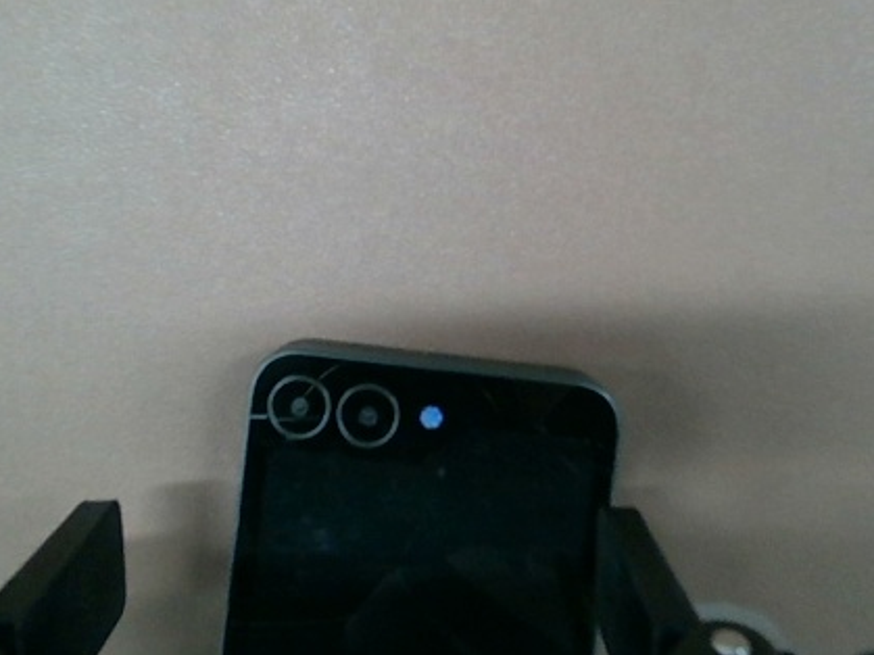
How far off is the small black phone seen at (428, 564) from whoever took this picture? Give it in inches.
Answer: 6.2 inches
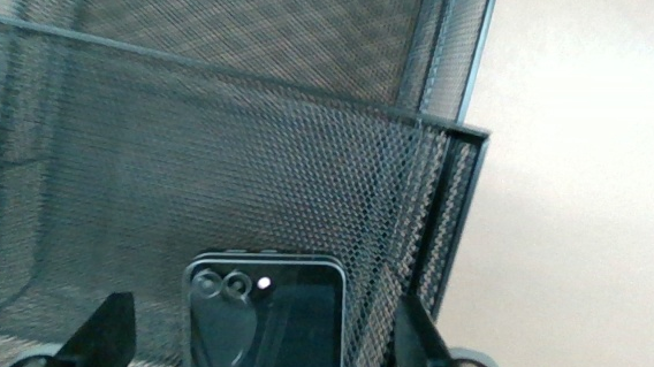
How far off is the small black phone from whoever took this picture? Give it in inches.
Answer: 7.9 inches
